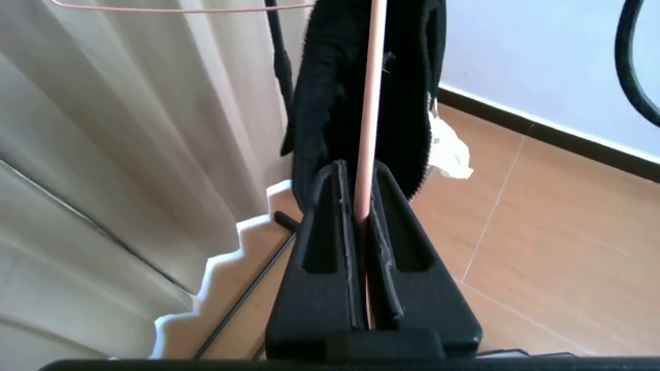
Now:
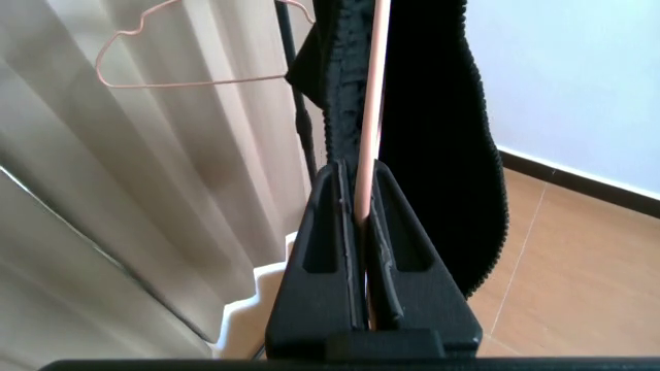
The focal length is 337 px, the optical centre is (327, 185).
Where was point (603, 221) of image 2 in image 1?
[574, 173]
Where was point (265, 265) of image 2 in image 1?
[248, 219]
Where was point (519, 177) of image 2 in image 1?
[499, 130]
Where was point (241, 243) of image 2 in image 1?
[221, 197]
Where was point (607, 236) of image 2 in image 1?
[576, 187]
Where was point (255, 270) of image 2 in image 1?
[238, 224]
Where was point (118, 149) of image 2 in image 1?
[80, 96]
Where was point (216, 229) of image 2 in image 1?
[194, 183]
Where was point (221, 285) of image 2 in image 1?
[203, 240]
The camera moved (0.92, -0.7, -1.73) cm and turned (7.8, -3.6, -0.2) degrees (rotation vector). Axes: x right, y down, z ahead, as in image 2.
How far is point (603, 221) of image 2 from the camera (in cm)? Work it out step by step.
In image 1: (574, 173)
Lens distortion: small
Corrected for the turn = (574, 173) rotated by (-7.8, 3.6, 0.2) degrees = (609, 221)
Disparity in x = 609 − 603 = 6 px, too small to triangulate
Depth ≈ 138.6 cm
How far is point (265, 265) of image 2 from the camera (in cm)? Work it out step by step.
In image 1: (248, 219)
Lens distortion: small
Corrected for the turn = (248, 219) rotated by (-7.8, 3.6, 0.2) degrees = (268, 265)
Disparity in x = 268 − 265 = 3 px, too small to triangulate
Depth ≈ 137.8 cm
